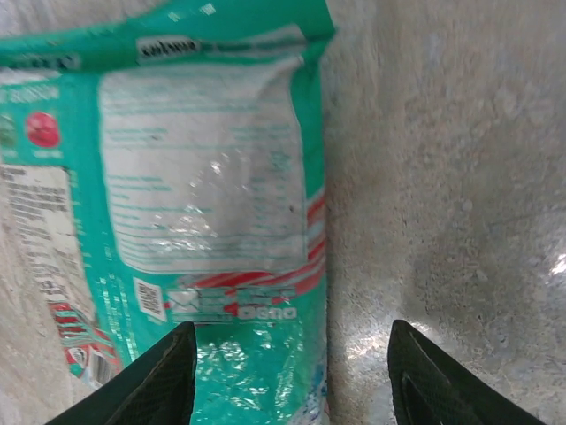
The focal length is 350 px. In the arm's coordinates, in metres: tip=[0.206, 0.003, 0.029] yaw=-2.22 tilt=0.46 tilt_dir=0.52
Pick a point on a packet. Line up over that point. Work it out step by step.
Packet: at (203, 195)
Spot straight below the gripper: (298, 332)
Gap right in the picture ≈ -0.022 m
Gap up in the picture ≈ 0.039 m
Picture right, in the arm's axes = (cos(yaw), sin(yaw)) = (cos(-2.22), sin(-2.22)) = (-0.605, -0.797)
Picture up, in the arm's axes = (-sin(yaw), cos(yaw)) = (0.797, -0.605)
Move = gap right × picture right + gap up × picture up = -0.022 × (-0.605, -0.797) + 0.039 × (0.797, -0.605) = (0.044, -0.006) m
New position = tip + move = (0.206, 0.003) + (0.044, -0.006) = (0.250, -0.003) m
Length of the move = √(0.044² + (-0.006)²) = 0.044 m
Lined up before moving (within 0.02 m)? 0.044 ≥ 0.02, so no
